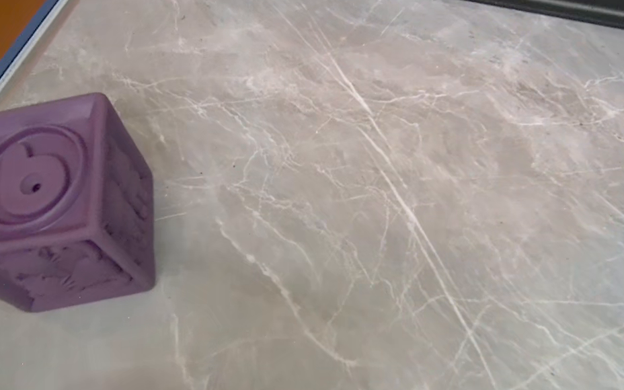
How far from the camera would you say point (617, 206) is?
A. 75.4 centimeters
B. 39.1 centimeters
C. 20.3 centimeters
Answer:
C.
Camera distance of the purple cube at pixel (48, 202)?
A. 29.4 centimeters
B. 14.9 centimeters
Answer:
B.
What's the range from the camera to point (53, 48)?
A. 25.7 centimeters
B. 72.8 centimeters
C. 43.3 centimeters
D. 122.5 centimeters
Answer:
A.
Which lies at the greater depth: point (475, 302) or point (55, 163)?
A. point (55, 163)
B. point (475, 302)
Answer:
B.
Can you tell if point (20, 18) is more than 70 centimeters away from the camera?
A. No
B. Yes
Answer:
A.
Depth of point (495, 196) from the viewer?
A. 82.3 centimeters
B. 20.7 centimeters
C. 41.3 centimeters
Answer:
B.
